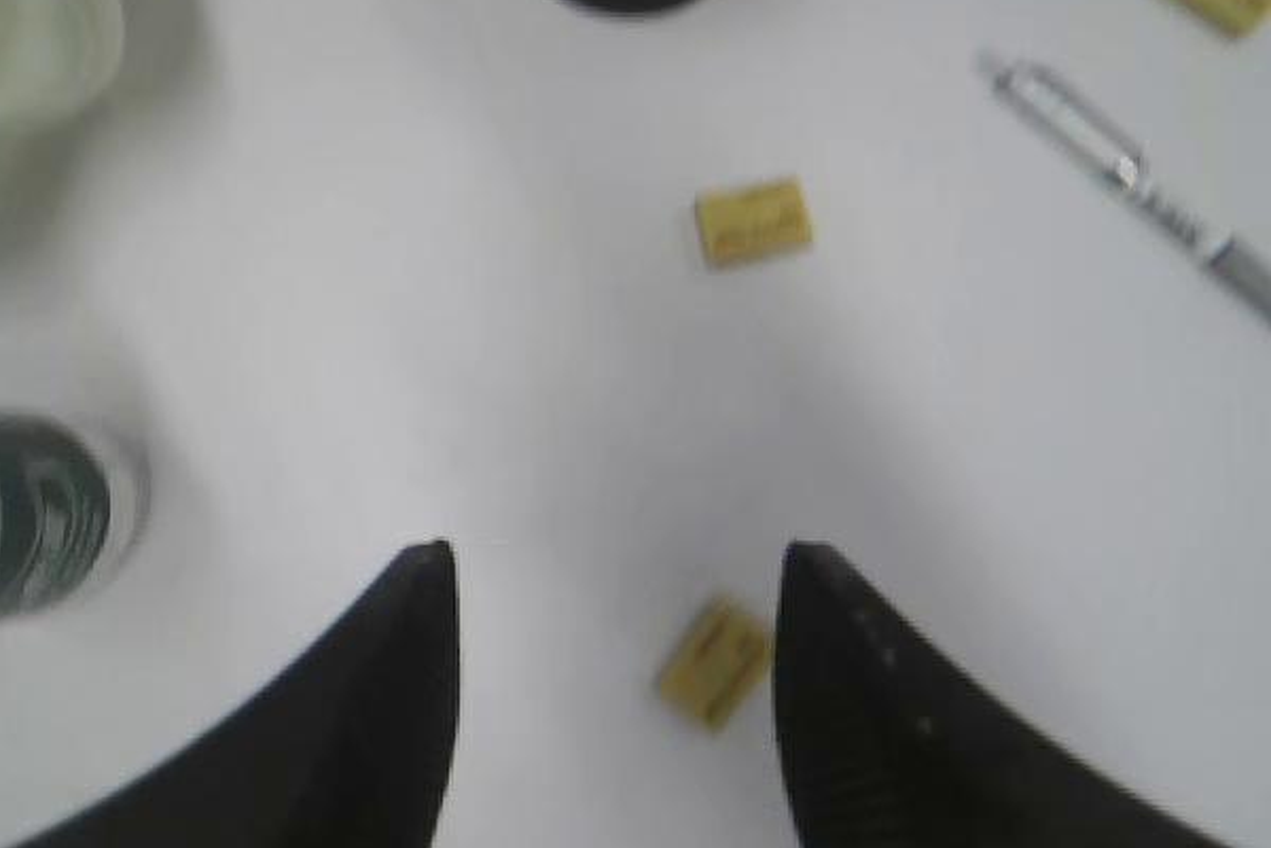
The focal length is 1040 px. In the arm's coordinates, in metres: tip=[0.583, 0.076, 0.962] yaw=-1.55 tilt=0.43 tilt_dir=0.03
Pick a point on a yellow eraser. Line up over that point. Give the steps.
Yellow eraser: at (712, 662)
Where the gripper would land: (606, 501)
Gap right in the picture ≈ 0.029 m
Gap up in the picture ≈ -0.043 m
Picture right, in the arm's axes = (cos(yaw), sin(yaw)) = (cos(-1.55), sin(-1.55)) = (0.021, -1.000)
Picture up, in the arm's axes = (-sin(yaw), cos(yaw)) = (1.000, 0.021)
Move = gap right * picture right + gap up * picture up = 0.029 * (0.021, -1.000) + (-0.043) * (1.000, 0.021) = (-0.042, -0.030) m
New position = tip + move = (0.583, 0.076) + (-0.042, -0.030) = (0.541, 0.046) m
Length of the move = sqrt((-0.042)^2 + (-0.030)^2) = 0.052 m
Lined up before moving (within 0.02 m)? 0.052 >= 0.02, so no
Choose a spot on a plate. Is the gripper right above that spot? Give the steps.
Plate: at (24, 62)
Where the gripper would land: (606, 501)
Gap right in the picture ≈ -0.170 m
Gap up in the picture ≈ 0.128 m
Picture right, in the arm's axes = (cos(yaw), sin(yaw)) = (cos(-1.55), sin(-1.55)) = (0.021, -1.000)
Picture up, in the arm's axes = (-sin(yaw), cos(yaw)) = (1.000, 0.021)
Move = gap right * picture right + gap up * picture up = -0.170 * (0.021, -1.000) + 0.128 * (1.000, 0.021) = (0.124, 0.173) m
New position = tip + move = (0.583, 0.076) + (0.124, 0.173) = (0.707, 0.249) m
Length of the move = sqrt(0.124^2 + 0.173^2) = 0.213 m
Lined up (within 0.02 m)? 0.213 >= 0.02, so no
